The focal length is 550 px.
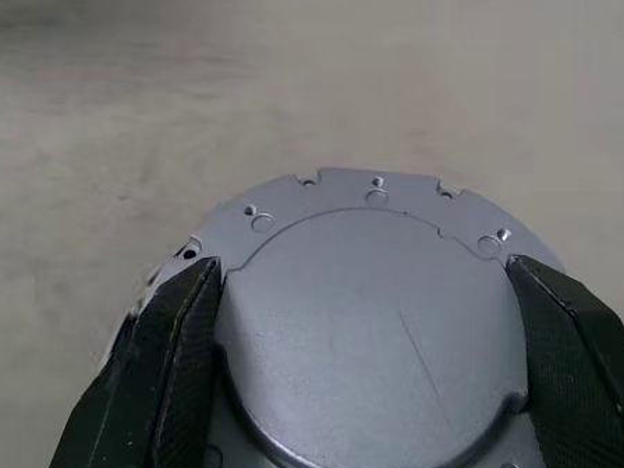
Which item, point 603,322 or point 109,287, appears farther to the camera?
point 109,287

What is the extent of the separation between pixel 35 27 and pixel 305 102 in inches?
3.88

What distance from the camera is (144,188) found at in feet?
0.458

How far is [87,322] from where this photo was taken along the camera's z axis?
0.388ft

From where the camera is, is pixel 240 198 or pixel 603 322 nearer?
pixel 603 322

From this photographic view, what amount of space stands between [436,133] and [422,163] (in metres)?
0.012

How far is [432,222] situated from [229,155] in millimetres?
62

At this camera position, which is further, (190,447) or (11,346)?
(11,346)

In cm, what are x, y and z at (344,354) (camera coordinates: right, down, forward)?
(0.5, 2.0, 9.1)

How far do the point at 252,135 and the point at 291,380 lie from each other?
0.080 m

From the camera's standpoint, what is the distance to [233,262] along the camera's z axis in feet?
0.340

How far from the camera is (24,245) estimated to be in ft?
0.418

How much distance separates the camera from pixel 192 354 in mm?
83

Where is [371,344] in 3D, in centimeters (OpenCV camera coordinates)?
(1.0, 1.8, 9.2)

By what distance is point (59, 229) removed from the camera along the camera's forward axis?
13.1cm

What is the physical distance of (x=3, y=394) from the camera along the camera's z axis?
0.107 meters

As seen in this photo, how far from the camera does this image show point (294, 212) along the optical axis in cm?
11.0

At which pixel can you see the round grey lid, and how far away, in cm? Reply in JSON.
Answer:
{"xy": [375, 337], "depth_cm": 9.3}
